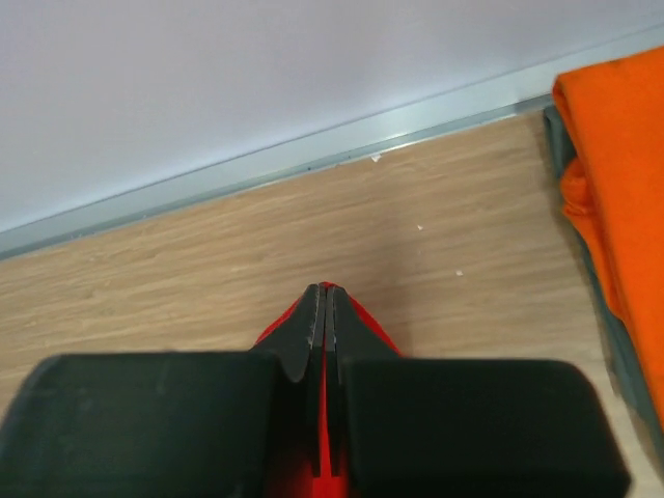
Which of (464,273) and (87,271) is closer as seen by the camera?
(464,273)

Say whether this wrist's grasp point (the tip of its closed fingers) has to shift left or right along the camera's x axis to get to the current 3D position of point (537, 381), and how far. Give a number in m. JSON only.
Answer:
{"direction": "right", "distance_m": 0.020}

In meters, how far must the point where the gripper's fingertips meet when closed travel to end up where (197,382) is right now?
0.116

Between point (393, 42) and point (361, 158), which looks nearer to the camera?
point (393, 42)

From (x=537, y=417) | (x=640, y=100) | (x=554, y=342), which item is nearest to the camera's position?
(x=537, y=417)

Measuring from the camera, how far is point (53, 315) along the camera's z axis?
0.352 metres

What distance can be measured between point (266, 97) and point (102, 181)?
17.2 cm

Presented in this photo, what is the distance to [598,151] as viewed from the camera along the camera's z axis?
0.191m

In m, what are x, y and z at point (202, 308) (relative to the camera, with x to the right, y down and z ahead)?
(-0.096, 0.044, 0.299)

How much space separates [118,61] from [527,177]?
0.230 meters

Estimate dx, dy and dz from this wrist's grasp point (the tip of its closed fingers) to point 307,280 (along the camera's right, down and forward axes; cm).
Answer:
(-1.5, 0.4, 12.4)

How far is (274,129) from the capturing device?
0.282 metres

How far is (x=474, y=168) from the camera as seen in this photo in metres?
0.248

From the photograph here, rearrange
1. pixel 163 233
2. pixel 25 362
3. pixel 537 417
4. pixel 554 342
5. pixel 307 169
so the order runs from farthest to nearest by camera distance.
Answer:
pixel 25 362 → pixel 163 233 → pixel 307 169 → pixel 554 342 → pixel 537 417

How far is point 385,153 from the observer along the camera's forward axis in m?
0.270

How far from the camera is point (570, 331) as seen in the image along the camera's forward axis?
21.5 centimetres

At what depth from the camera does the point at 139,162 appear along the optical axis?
304 mm

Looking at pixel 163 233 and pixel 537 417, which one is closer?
pixel 537 417

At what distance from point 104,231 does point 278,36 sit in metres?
0.244

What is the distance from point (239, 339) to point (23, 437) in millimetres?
261

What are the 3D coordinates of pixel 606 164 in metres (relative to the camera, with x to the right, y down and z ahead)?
(0.129, -0.040, 0.189)

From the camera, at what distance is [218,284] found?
0.976 ft

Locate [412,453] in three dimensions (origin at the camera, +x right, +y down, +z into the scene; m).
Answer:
(0.006, 0.015, 0.030)

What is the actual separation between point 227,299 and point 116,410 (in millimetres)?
268

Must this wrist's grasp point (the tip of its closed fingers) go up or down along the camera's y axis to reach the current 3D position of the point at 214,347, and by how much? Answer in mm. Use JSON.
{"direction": "down", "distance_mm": 52}

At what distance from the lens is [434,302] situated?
0.795 feet

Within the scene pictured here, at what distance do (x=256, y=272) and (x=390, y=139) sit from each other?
0.130m
